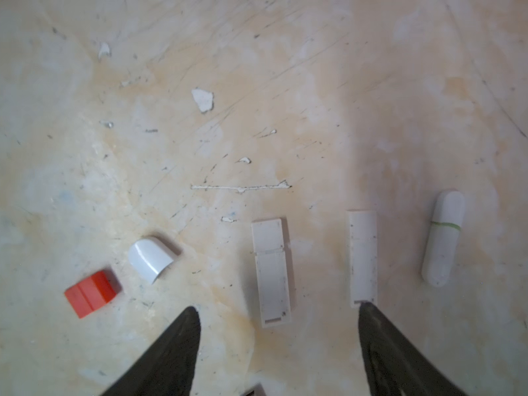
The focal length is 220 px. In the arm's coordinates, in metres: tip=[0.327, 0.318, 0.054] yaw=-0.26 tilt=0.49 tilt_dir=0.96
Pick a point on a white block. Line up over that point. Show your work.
White block: at (267, 230)
Where the gripper would land: (267, 279)
Error right in the picture ≈ -0.001 m
Error up in the picture ≈ 0.030 m
Picture right, in the arm's axes = (cos(yaw), sin(yaw)) = (cos(-0.26), sin(-0.26)) = (0.966, -0.257)
Picture up, in the arm's axes = (-sin(yaw), cos(yaw)) = (0.257, 0.966)
Move = error right · picture right + error up · picture up = -0.001 · (0.966, -0.257) + 0.030 · (0.257, 0.966) = (0.007, 0.029) m
Goal = tip + move = (0.327, 0.318) + (0.007, 0.029) = (0.334, 0.347) m
Distance to move = √(0.007² + 0.029²) = 0.030 m
Lined up already (within 0.02 m)? 0.030 ≥ 0.02, so no
